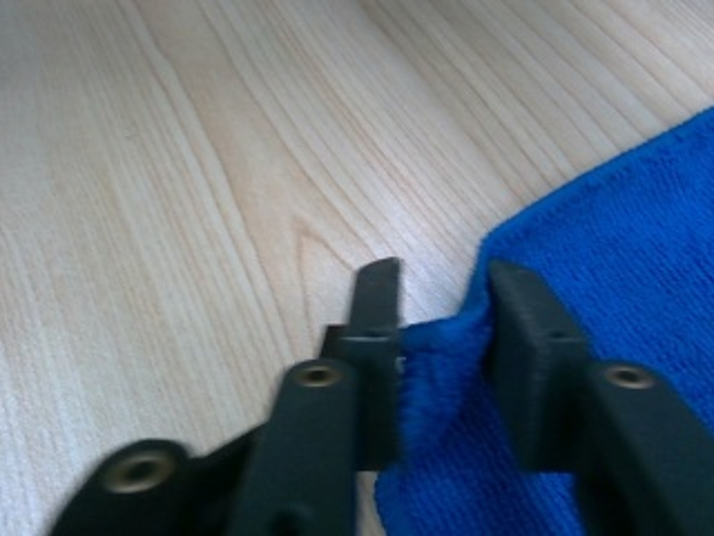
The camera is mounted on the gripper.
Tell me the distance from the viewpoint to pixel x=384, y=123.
about 145 mm
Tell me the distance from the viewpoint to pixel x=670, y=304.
about 114 mm
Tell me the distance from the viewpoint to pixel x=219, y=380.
about 116 mm
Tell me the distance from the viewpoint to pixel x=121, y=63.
about 162 mm
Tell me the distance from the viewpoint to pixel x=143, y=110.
about 153 mm
